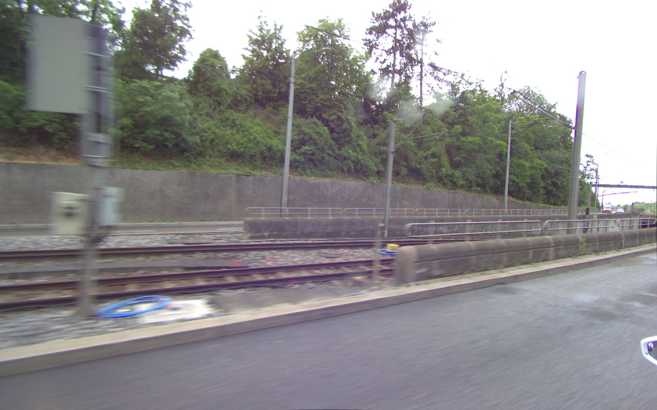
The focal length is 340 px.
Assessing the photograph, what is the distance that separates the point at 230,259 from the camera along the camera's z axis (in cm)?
910

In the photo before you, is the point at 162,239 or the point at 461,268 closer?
the point at 461,268

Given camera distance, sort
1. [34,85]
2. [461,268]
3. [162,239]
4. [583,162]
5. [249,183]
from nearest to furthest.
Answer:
[34,85] → [461,268] → [162,239] → [249,183] → [583,162]

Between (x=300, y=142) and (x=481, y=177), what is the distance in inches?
969

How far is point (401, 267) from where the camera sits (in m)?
6.10

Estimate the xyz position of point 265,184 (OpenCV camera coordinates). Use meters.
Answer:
(-4.53, -1.51, 23.20)

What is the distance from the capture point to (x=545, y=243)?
906cm

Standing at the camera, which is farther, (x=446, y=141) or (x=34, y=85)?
(x=446, y=141)

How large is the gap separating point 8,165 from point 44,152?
1.87m

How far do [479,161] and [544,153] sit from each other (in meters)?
27.3

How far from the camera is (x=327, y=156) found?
93.9ft

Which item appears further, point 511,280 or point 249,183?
point 249,183

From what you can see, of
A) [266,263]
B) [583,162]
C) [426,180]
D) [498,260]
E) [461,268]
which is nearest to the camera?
[461,268]

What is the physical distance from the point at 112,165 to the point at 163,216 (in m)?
3.73

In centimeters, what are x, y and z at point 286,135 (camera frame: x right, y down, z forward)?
(-317, -491, 2382)

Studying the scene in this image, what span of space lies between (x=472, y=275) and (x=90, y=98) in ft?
21.8

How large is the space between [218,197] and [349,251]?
13161 millimetres

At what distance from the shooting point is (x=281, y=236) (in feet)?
46.4

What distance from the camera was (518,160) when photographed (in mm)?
47488

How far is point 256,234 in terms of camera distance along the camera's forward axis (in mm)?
14430

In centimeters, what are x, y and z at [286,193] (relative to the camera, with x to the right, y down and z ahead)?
(-317, -96, 2413)

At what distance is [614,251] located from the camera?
10.5 metres

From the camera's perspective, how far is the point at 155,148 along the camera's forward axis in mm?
21355
